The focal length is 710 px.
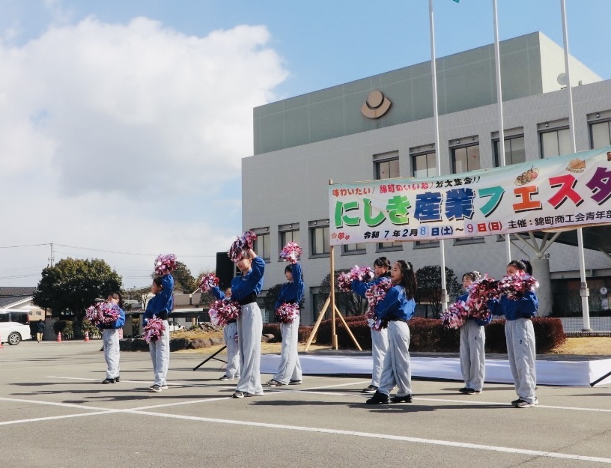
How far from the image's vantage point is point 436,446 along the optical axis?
6.50 m

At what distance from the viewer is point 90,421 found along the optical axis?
27.9ft

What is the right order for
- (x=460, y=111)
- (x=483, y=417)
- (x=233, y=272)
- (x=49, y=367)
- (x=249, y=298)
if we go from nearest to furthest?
(x=483, y=417) → (x=249, y=298) → (x=233, y=272) → (x=49, y=367) → (x=460, y=111)

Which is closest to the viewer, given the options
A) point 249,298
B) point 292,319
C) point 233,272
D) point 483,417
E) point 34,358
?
point 483,417

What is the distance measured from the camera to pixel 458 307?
35.2 ft

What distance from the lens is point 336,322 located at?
21.8m

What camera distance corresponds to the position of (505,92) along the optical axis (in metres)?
37.1

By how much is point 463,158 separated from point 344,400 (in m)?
28.9

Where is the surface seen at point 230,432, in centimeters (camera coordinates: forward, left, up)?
(753, 78, -207)

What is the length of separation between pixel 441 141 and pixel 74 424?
31.9 m

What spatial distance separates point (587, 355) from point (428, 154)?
23737 mm

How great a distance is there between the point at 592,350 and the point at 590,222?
3.65 meters

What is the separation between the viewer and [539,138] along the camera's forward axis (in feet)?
113

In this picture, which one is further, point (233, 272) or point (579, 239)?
point (579, 239)

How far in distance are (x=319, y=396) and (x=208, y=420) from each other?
8.99ft

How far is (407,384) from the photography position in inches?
384

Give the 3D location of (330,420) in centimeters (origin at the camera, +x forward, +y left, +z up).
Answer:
(827, -29, -215)

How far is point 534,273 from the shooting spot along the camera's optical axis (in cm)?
3023

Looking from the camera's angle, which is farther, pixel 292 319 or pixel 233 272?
pixel 233 272

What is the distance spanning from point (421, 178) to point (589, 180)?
4.38 metres

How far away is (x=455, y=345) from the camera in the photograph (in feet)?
62.8

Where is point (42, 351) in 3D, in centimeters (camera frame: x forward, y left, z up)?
(3019, 1082, -484)

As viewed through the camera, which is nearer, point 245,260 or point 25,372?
point 245,260
